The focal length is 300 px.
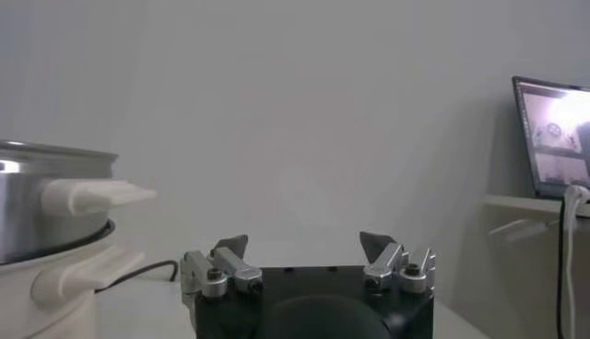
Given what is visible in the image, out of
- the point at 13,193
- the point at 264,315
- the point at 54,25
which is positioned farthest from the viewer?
the point at 54,25

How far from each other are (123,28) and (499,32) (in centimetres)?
77.0

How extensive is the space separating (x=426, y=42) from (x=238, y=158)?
458mm

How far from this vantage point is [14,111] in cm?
53.7

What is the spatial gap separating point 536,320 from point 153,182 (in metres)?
0.837

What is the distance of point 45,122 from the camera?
1.780 feet

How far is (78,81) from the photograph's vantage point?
0.546m

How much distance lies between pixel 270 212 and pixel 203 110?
232 millimetres

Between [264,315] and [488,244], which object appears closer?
[264,315]

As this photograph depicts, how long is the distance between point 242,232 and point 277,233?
6.7 centimetres

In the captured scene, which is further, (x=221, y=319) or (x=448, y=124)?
(x=448, y=124)

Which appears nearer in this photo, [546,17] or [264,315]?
[264,315]

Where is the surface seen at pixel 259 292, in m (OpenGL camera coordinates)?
(-0.018, -0.057, -0.146)

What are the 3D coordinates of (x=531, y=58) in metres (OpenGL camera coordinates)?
(0.524, 0.260, -0.672)

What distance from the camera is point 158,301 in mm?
470

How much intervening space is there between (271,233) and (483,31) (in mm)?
626

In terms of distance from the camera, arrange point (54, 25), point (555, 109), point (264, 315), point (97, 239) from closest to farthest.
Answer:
point (264, 315) → point (97, 239) → point (54, 25) → point (555, 109)

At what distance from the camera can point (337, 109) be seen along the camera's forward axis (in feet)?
1.992

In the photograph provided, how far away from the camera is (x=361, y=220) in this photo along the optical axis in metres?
0.613

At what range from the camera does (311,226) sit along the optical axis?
1.963ft

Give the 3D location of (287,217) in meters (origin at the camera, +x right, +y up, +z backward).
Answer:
(-0.019, -0.084, -0.592)

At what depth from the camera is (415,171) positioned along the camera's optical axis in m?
0.629

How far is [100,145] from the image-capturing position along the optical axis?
0.553m
